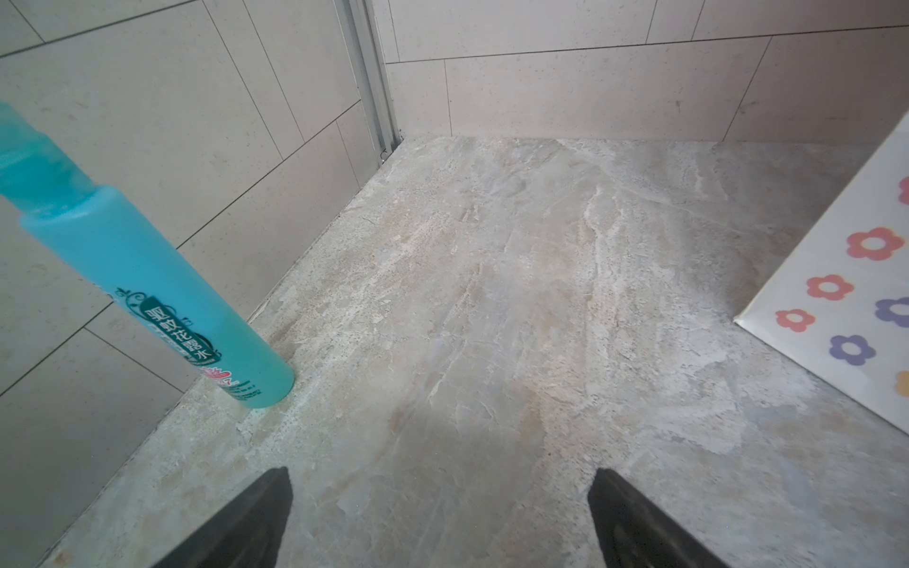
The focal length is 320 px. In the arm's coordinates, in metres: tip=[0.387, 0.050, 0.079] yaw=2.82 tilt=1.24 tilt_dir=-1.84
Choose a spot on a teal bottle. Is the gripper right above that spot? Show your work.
Teal bottle: at (80, 217)
Where the gripper would land: (460, 534)
Error right in the picture ≈ -0.116 m
Error up in the picture ≈ 0.067 m
Picture right, in the arm's axes = (cos(yaw), sin(yaw)) = (cos(2.82), sin(2.82)) = (-0.949, 0.316)
Picture up, in the arm's axes = (-sin(yaw), cos(yaw)) = (-0.316, -0.949)
Move = error right × picture right + error up × picture up = -0.116 × (-0.949, 0.316) + 0.067 × (-0.316, -0.949) = (0.089, -0.100) m
New position = tip + move = (0.387, 0.050) + (0.089, -0.100) = (0.476, -0.050) m
Distance to move = √(0.089² + (-0.100)²) = 0.134 m
Lined up (within 0.02 m)? 0.134 ≥ 0.02, so no
